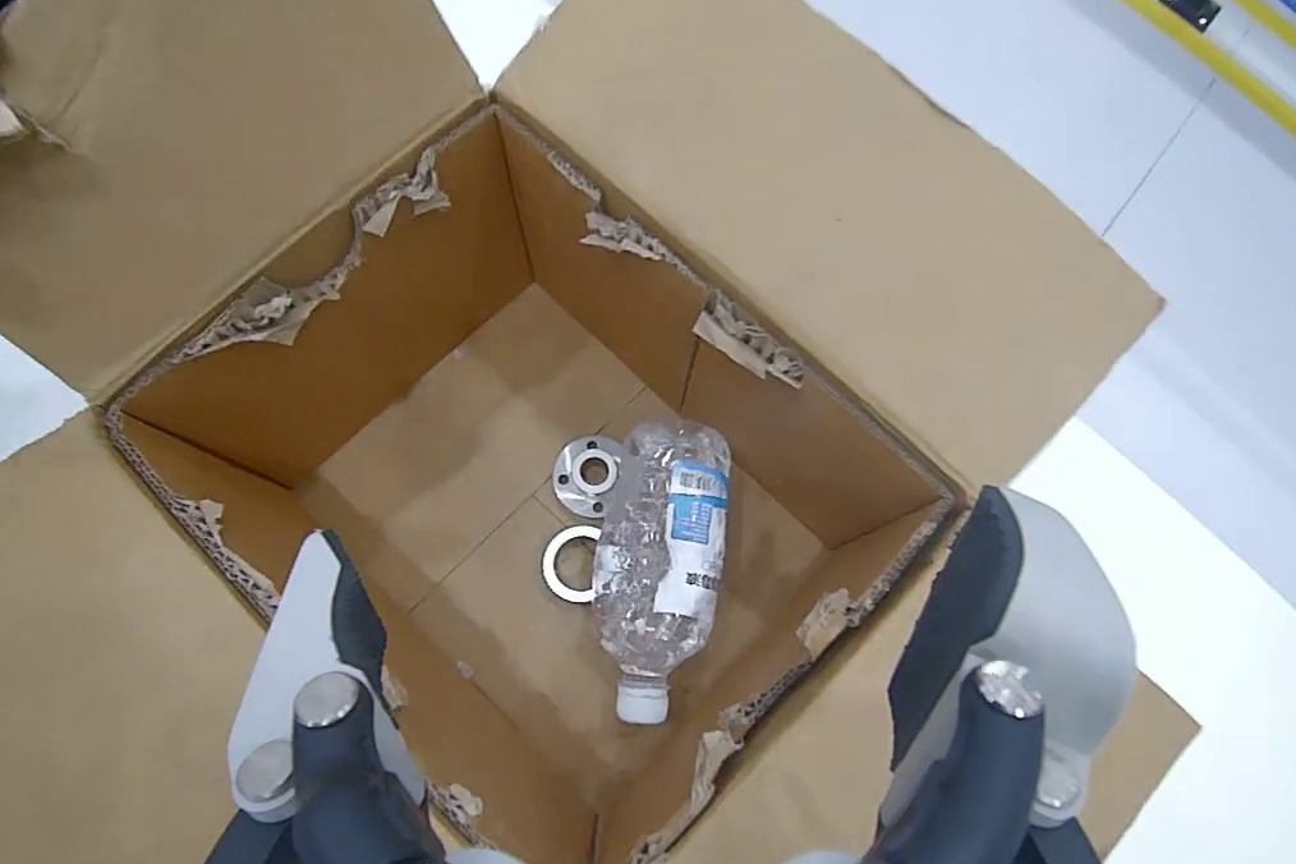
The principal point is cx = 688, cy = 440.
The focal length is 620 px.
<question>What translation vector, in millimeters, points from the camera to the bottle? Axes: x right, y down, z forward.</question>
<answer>-11, 54, 359</answer>
